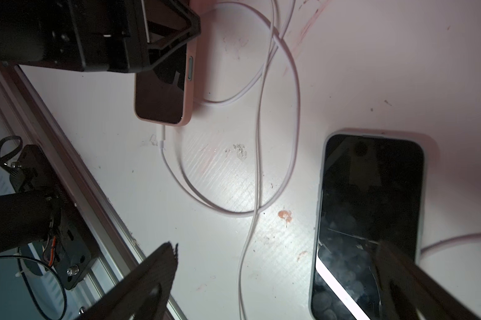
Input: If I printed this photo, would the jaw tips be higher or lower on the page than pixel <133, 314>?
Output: The jaw tips are higher in the photo.
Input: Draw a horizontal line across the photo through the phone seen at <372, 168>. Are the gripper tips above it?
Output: No.
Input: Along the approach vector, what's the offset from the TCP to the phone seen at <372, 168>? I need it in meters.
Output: The phone seen at <372, 168> is 0.072 meters ahead.
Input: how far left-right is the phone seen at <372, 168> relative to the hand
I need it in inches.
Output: Maybe 3.0 inches right.
